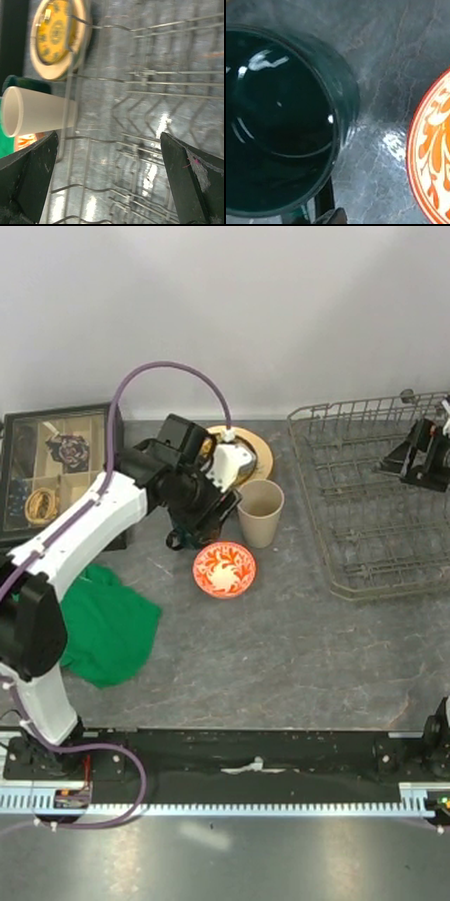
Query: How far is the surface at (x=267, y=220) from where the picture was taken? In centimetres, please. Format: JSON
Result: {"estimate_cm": 30.8}
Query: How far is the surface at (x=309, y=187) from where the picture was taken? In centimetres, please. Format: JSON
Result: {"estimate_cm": 22.0}
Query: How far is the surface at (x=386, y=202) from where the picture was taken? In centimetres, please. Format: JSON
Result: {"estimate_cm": 28.9}
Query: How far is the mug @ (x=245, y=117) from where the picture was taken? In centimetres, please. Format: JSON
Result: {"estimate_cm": 28.8}
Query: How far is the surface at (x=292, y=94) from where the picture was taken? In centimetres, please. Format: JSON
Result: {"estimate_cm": 28.4}
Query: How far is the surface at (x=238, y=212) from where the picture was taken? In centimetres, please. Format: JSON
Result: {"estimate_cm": 21.3}
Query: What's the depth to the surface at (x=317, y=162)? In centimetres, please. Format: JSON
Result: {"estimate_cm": 27.7}
